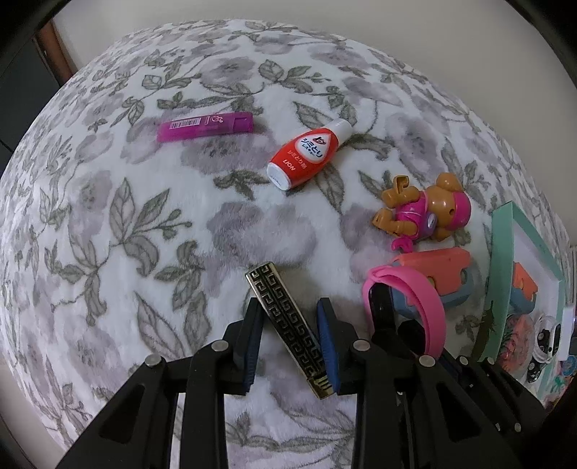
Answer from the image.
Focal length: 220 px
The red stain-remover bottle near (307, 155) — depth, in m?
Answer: Roughly 0.132 m.
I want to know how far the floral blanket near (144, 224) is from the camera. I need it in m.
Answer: About 0.133 m.
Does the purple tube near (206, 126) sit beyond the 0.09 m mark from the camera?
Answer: Yes
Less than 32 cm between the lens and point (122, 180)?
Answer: Yes
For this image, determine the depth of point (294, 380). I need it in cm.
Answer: Roughly 11.7 cm.
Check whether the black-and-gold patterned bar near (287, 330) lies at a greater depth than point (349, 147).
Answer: No
